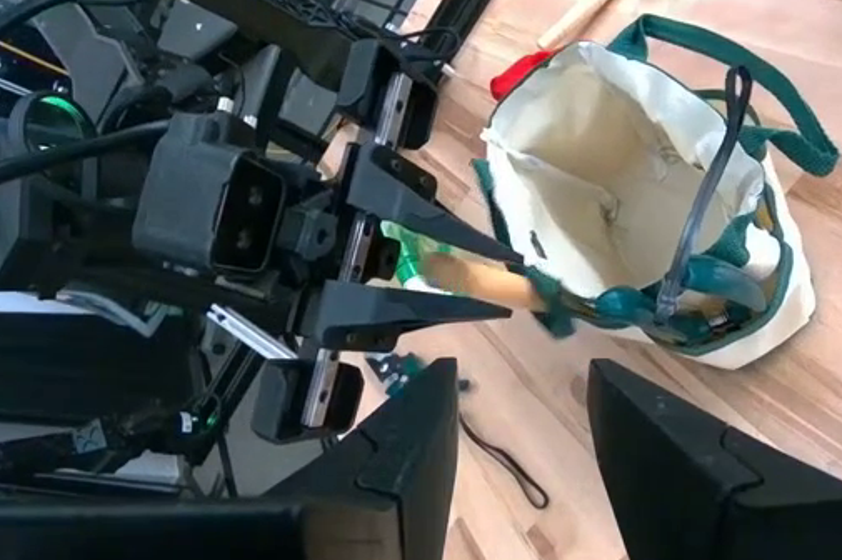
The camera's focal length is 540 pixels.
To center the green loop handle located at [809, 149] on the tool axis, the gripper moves 5.2 in right and 1.2 in up.
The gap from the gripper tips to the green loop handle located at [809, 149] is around 7.8 in.
